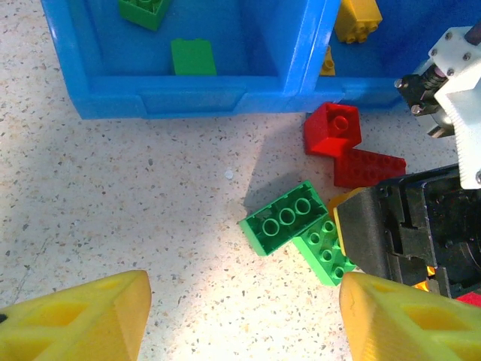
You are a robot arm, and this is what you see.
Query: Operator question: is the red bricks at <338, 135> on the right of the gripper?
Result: yep
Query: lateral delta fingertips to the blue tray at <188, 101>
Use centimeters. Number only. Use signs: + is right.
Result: -4.0
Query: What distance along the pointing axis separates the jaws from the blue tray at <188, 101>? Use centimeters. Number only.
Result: 13.8
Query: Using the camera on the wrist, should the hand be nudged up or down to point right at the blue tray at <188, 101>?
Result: up
